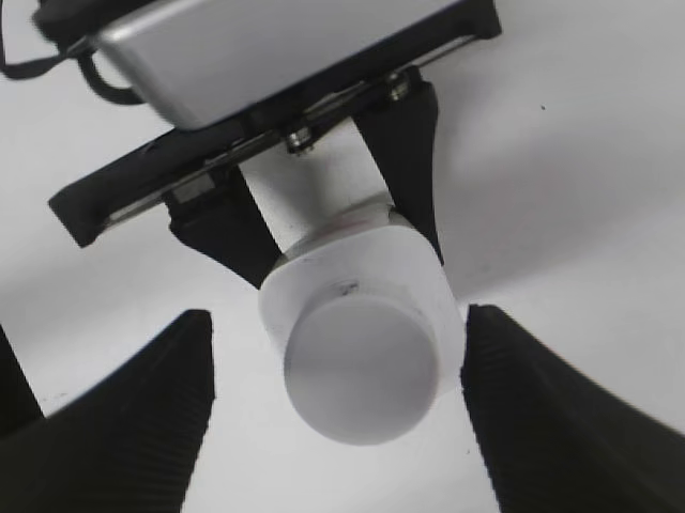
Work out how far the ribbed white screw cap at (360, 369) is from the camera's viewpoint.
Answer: 12.8 centimeters or so.
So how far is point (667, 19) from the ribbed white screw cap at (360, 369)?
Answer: I'd say 20.2 centimeters.
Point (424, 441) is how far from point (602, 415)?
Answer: 19.3 centimeters or so.
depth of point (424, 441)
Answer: Estimated at 25.5 centimeters.
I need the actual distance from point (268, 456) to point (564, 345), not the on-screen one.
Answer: About 15.5 centimeters, straight-line.
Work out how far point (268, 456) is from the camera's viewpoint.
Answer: It's about 26.8 centimeters away.
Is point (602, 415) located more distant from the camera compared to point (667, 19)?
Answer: Nope
